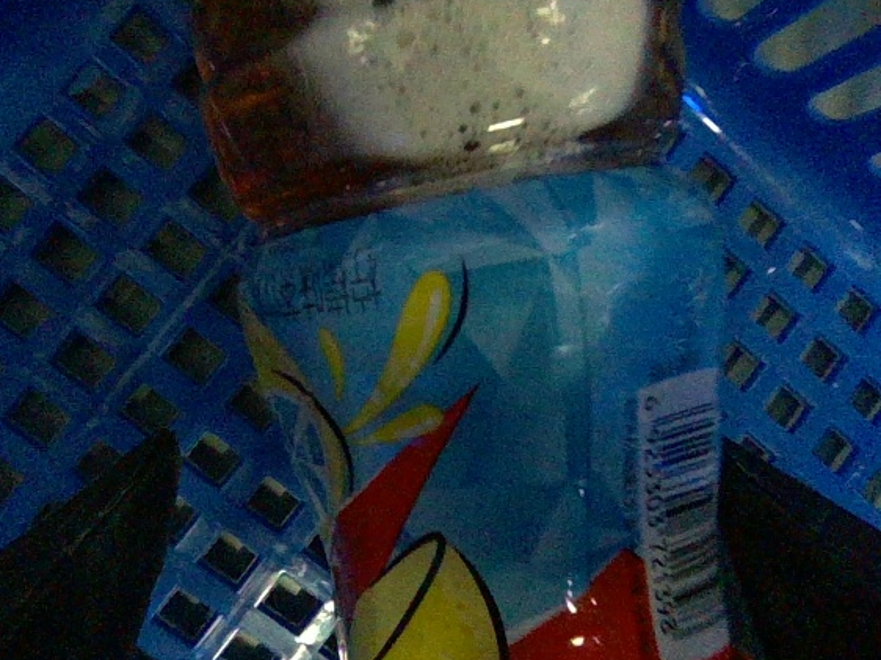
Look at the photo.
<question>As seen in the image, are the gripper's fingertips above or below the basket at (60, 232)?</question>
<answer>The gripper's fingertips appear below the basket at (60, 232) in the image.</answer>
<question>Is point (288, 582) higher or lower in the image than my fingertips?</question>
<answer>Point (288, 582) is lower in the image.</answer>
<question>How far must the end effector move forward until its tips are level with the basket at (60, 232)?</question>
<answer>Around 0.040 metres to go.</answer>
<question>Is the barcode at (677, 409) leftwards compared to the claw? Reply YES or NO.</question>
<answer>NO</answer>
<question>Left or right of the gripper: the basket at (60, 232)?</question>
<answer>It's left for the basket at (60, 232).</answer>
